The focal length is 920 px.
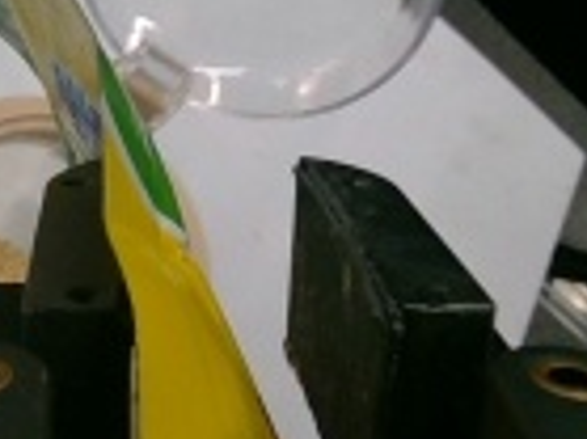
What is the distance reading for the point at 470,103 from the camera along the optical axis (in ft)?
1.539

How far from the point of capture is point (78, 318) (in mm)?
79

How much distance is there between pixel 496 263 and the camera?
43.7cm

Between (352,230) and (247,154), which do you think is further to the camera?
(247,154)

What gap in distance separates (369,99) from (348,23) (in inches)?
8.66

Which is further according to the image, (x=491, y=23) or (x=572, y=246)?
(x=572, y=246)

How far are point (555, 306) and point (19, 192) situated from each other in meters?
1.328

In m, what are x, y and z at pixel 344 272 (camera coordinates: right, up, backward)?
(0.005, -0.005, -0.090)

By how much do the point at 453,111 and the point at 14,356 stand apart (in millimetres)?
405

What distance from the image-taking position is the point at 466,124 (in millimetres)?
462

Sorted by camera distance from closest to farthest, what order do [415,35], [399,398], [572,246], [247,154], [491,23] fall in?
[399,398], [415,35], [247,154], [491,23], [572,246]

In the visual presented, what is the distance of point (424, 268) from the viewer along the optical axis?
0.278 ft

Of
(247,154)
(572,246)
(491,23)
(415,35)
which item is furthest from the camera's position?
(572,246)

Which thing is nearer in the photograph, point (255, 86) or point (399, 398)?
point (399, 398)

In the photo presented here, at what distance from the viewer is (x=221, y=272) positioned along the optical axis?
1.142 feet

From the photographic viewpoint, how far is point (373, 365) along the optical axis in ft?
0.268

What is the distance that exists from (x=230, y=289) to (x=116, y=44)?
146 mm

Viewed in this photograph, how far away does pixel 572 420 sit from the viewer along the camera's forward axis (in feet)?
0.238

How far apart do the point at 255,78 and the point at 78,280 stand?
0.145 m

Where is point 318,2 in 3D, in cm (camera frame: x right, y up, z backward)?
(0.5, 4.9, -21.1)

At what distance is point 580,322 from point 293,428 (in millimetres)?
1285

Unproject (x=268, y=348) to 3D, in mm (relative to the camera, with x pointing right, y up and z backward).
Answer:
(-10, -48, -348)

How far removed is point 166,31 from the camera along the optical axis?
22.2 centimetres
